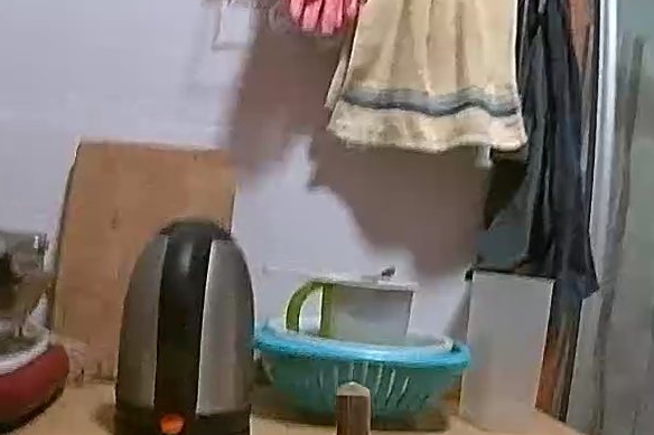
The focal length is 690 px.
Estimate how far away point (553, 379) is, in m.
1.135
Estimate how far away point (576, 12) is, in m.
1.072
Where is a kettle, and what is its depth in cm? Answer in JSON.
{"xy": [188, 299], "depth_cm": 63.6}
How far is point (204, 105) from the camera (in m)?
1.026
